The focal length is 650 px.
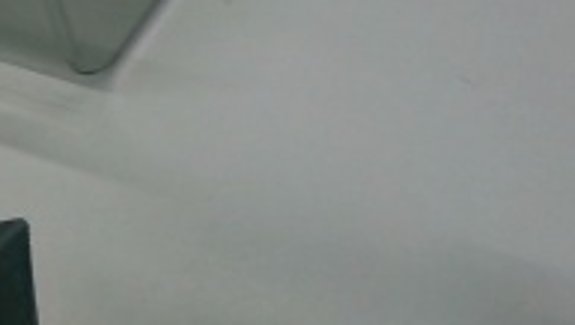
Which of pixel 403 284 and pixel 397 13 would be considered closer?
pixel 403 284

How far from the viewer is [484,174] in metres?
0.16

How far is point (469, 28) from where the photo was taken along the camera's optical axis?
0.615 ft

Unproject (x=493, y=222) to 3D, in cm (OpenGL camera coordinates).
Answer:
(4.7, -1.4, -14.9)

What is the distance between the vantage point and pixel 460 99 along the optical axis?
171 mm

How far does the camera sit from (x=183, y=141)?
0.16 m

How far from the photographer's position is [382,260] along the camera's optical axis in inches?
5.60

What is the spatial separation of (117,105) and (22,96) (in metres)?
0.03

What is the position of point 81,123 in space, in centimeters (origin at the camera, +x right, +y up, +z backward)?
(-5.2, 1.0, -16.4)

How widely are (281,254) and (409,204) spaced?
0.108ft

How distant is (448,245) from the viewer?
0.14m

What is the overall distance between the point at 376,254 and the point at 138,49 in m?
0.09

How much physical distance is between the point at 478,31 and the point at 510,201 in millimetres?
57

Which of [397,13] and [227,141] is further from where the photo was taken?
[397,13]

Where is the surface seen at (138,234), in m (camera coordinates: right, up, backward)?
(-0.034, -0.016, -0.145)

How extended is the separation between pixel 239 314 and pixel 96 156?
0.181ft

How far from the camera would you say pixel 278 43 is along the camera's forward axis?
0.600 feet

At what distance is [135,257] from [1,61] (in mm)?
74

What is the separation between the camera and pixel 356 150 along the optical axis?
160mm

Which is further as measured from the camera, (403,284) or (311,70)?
(311,70)

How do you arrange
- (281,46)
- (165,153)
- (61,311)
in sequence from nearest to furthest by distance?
(61,311) < (165,153) < (281,46)

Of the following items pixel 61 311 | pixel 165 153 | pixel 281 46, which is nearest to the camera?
pixel 61 311

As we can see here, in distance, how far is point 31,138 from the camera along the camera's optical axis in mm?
161
